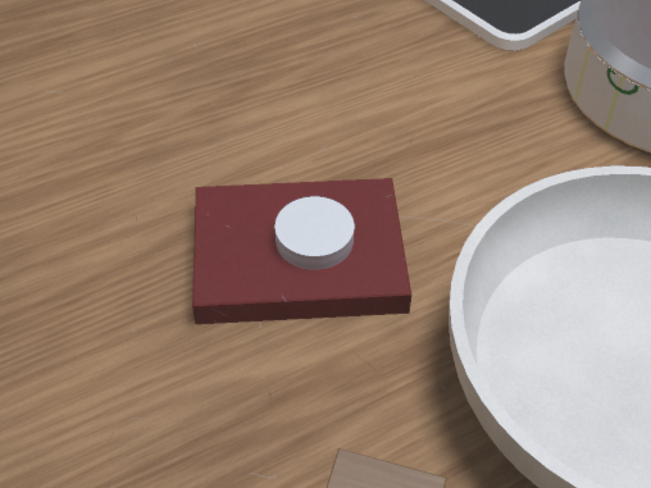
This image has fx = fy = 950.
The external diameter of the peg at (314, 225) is 25 mm.
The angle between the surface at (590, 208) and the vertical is 18°.
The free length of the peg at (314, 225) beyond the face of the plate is 7 mm.
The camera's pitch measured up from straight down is 40°.
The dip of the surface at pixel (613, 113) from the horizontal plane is 90°.
